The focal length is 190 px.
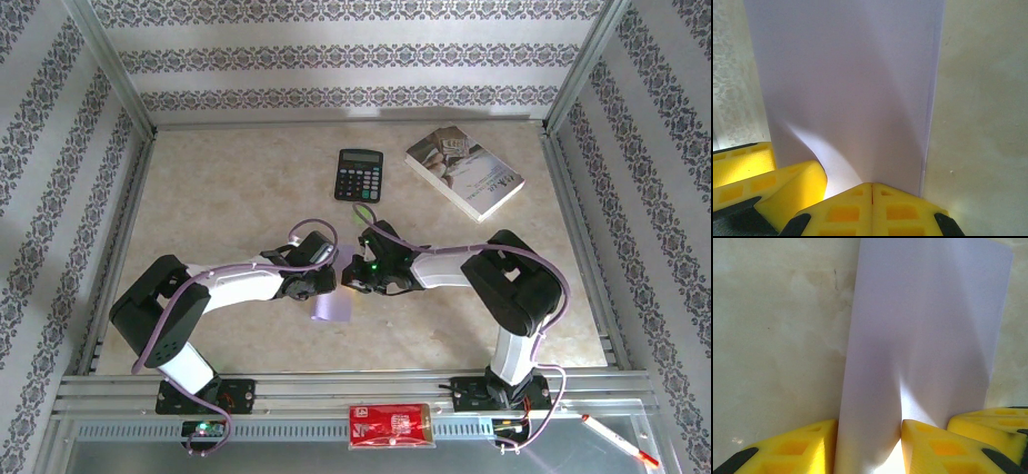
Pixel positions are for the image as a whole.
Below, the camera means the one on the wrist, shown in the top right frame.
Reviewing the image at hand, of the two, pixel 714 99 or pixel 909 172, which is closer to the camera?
pixel 909 172

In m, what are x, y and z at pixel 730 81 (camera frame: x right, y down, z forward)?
(-0.167, -0.046, 0.229)

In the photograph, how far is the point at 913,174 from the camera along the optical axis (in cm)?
7.4

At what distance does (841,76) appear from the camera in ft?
0.27

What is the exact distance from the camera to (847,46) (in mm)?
76

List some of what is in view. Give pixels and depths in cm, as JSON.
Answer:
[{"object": "sheet", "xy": [846, 83], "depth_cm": 8.2}]

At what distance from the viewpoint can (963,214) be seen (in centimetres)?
6.4

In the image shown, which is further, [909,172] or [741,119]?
[741,119]

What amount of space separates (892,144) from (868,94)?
2.2 cm

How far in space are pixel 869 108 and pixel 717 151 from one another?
0.389 feet

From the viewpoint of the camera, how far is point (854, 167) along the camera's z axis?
0.10 metres

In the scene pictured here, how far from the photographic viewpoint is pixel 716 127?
0.44 meters

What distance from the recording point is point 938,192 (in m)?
0.07

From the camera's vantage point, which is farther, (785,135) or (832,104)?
(785,135)

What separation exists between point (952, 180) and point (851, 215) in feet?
0.13

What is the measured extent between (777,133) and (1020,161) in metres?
0.11

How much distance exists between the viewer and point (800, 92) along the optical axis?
9.6 cm

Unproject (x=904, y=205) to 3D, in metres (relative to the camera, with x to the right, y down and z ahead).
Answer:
(0.012, 0.031, 0.070)
